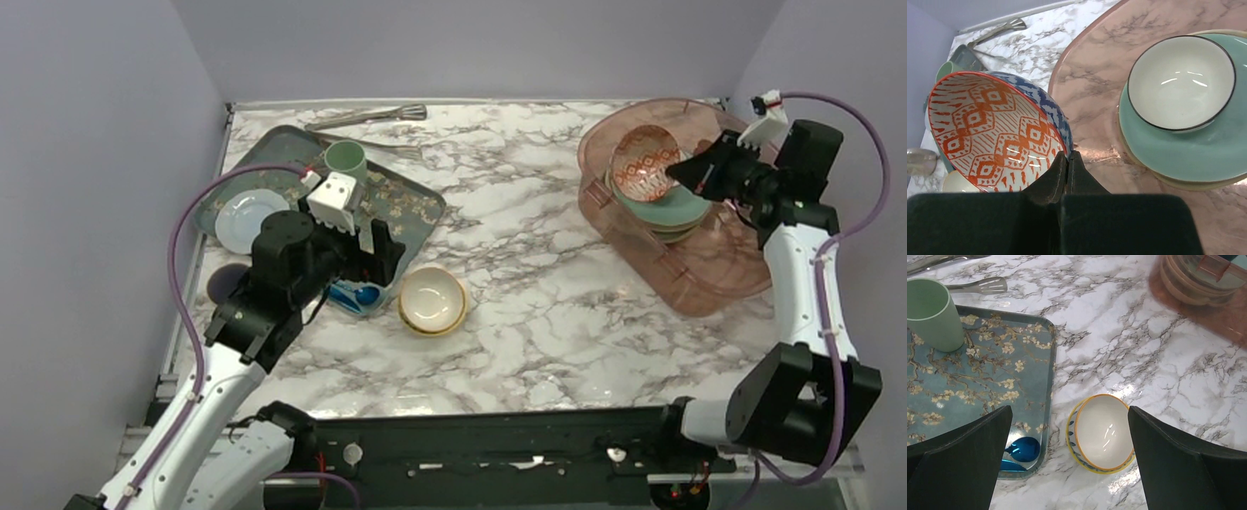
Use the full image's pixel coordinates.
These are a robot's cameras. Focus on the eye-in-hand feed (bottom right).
From fingertips to the blue-yellow bowl near (1103, 433), what's the distance? Round it.
roughly 24 centimeters
How much reach is still needed along the approach axis to get level with the tray near (987, 377)? Round it.
roughly 17 centimeters
How far should you strafe to line up with the tray near (987, 377)? Round it.
16 centimeters left
